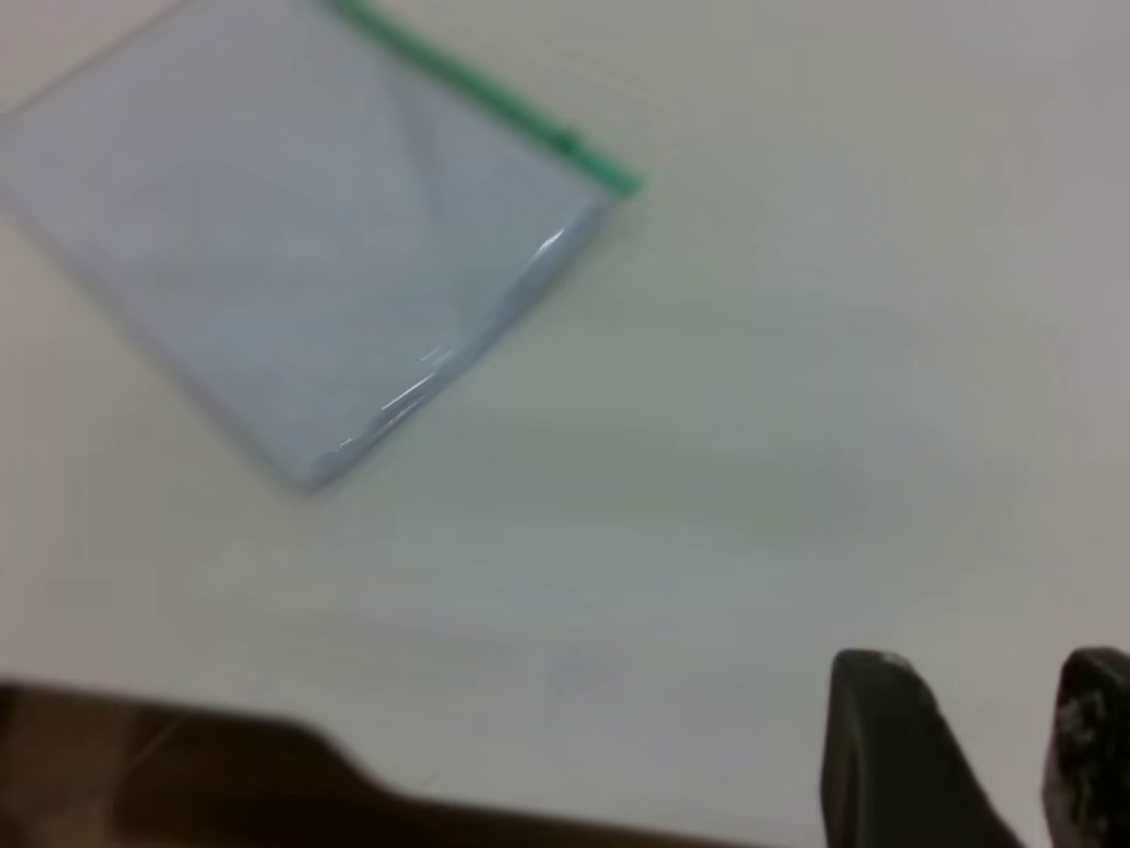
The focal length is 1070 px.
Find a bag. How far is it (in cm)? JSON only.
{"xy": [301, 232], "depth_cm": 58.0}
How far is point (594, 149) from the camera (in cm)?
59.3
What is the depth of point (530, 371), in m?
0.537
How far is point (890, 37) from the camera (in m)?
0.616
